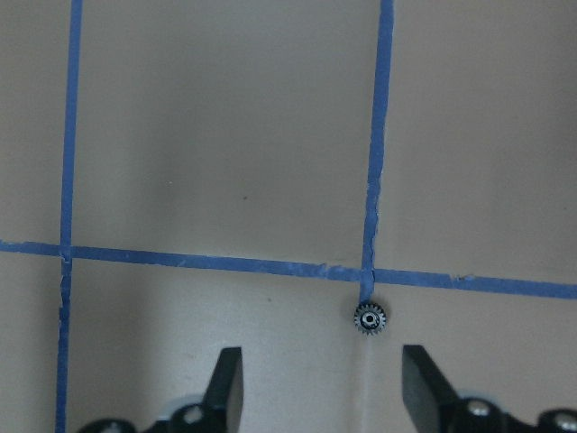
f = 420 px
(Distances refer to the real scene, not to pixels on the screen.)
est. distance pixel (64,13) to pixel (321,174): 248mm
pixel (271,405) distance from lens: 311mm
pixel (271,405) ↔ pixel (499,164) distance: 235mm
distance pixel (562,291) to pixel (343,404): 166mm
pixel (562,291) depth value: 273mm
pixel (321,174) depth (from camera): 302mm
